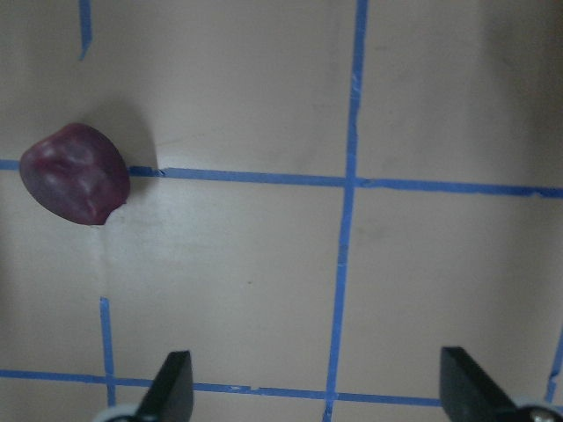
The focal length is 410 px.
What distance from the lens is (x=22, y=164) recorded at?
1.097 feet

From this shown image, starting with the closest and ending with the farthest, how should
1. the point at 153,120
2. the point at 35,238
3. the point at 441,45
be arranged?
the point at 441,45, the point at 153,120, the point at 35,238

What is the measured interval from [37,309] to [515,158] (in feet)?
1.66

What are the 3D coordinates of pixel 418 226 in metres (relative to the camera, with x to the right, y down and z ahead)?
(0.132, 0.015, 0.399)

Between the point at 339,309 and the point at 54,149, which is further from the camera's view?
the point at 339,309

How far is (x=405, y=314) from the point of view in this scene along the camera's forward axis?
42.4cm

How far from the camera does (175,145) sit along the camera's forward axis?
386 mm

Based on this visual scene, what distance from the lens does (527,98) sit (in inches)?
14.35

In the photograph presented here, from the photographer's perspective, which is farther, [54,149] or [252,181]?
[252,181]

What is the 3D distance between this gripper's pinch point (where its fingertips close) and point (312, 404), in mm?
337

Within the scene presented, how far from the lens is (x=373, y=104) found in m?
0.37

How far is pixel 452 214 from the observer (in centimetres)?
39.5

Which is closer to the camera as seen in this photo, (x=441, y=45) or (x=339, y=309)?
(x=441, y=45)

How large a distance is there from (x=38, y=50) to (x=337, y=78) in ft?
0.89

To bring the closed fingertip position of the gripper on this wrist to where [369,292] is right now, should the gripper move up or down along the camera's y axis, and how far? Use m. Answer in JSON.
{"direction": "down", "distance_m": 0.026}

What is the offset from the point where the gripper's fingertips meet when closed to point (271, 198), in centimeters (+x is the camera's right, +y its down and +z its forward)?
(-2.3, -7.0, 23.6)

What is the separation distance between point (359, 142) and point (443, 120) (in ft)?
0.26

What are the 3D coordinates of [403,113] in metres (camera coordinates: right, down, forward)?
(0.109, -0.088, 0.371)

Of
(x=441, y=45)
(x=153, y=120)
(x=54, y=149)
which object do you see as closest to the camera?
(x=54, y=149)

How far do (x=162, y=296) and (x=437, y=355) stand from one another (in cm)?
29.8

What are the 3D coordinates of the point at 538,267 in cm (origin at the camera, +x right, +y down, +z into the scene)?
(25.5, 5.7, 40.7)

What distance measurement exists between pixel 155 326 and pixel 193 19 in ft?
1.01

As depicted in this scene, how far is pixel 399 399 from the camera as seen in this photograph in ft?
1.48

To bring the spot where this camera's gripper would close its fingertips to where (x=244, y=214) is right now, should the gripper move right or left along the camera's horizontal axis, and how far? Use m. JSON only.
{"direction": "left", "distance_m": 0.049}

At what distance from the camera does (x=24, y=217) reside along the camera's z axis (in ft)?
1.35

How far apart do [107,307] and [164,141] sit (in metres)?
0.19

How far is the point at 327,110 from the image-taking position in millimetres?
373
